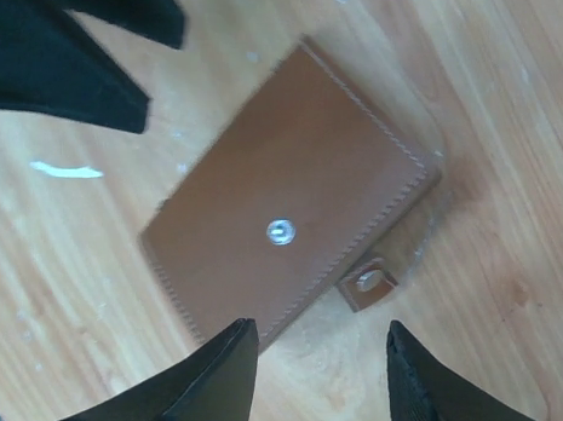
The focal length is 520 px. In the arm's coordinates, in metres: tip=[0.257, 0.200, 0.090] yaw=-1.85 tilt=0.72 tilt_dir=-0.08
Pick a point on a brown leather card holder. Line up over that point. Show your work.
Brown leather card holder: pixel (309, 179)
Going straight down, the gripper lands at: (343, 296)
Error right in the picture ≈ -0.009 m
Error up in the picture ≈ 0.043 m
Picture right, in the arm's axes = (cos(yaw), sin(yaw)) = (cos(-1.85), sin(-1.85)) = (-0.276, -0.961)
Picture up, in the arm's axes = (-sin(yaw), cos(yaw)) = (0.961, -0.276)
Move = error right × picture right + error up × picture up = -0.009 × (-0.276, -0.961) + 0.043 × (0.961, -0.276) = (0.044, -0.003) m
Goal = tip + move = (0.257, 0.200) + (0.044, -0.003) = (0.301, 0.197) m
Distance to move = √(0.044² + (-0.003)²) = 0.044 m
Lined up to begin with (within 0.02 m)? 0.044 ≥ 0.02, so no
